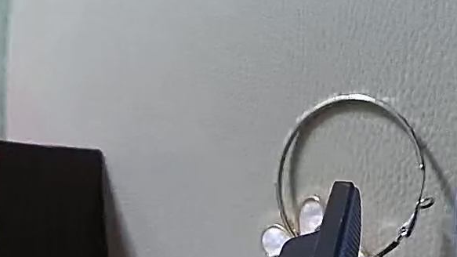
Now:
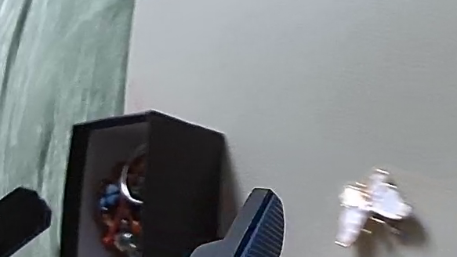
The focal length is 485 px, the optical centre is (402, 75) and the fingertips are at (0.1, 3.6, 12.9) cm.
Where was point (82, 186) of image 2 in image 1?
out of view
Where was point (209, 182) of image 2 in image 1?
[92, 216]
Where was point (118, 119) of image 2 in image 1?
out of view
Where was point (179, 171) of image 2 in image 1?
[38, 211]
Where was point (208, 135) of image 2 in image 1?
[77, 157]
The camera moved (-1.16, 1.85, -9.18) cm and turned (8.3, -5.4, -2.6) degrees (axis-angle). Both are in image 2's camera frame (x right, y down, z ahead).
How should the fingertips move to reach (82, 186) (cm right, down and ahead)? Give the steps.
In image 1: out of view, so can't triangulate
Estimated depth ≈ 27.2 cm
Right of the camera ≈ -21.9 cm
Down from the camera ≈ 7.6 cm
Offset = (right, down, depth) - fingertips = (-21.9, 7.6, 27.2) - (0.1, 3.6, 12.9) = (-22.0, 4.0, 14.3) cm
Is that point where the fingertips would close? no
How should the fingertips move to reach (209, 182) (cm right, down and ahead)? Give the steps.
In image 1: (92, 216)
Lens distortion: too large to triangulate
Estimated depth ≈ 26.6 cm
Right of the camera ≈ -11.4 cm
Down from the camera ≈ 6.4 cm
Offset = (right, down, depth) - fingertips = (-11.4, 6.4, 26.6) - (0.1, 3.6, 12.9) = (-11.5, 2.8, 13.7) cm
Is that point where the fingertips would close? no
